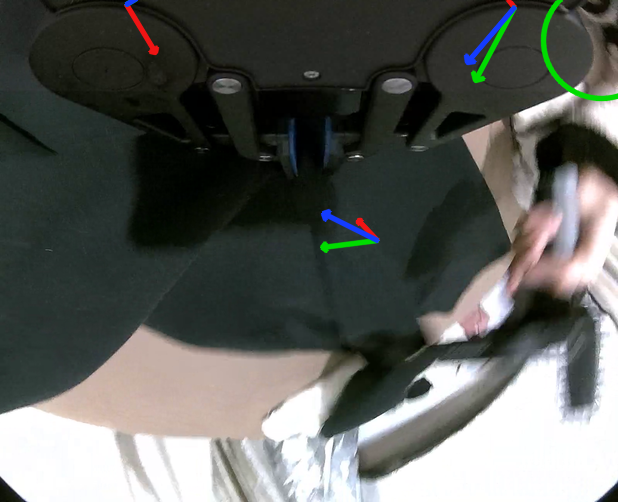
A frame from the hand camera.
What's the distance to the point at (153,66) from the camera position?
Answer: 1.8 inches.
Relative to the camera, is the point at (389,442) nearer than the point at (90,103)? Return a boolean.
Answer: False
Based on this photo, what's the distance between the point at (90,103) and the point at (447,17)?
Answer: 3.4 inches.
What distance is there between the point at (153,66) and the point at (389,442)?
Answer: 53.8 inches.
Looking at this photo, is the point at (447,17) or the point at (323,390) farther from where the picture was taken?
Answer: The point at (323,390).
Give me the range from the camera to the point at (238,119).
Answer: 2.8 inches.
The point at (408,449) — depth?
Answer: 36.3 inches.
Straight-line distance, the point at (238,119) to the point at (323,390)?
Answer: 20.3 inches.
